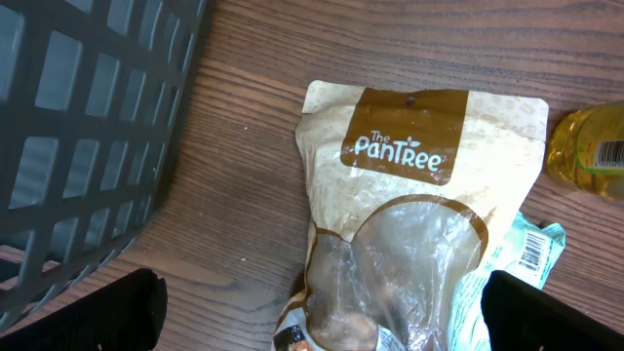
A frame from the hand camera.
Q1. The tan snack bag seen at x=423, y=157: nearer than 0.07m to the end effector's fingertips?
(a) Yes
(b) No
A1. (b)

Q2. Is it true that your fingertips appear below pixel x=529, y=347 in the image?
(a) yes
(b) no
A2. (b)

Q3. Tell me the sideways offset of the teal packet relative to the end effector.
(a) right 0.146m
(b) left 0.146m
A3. (a)

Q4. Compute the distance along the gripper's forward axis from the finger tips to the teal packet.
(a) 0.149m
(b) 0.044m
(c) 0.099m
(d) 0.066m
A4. (c)

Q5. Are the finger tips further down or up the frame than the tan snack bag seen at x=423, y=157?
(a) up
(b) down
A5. (b)

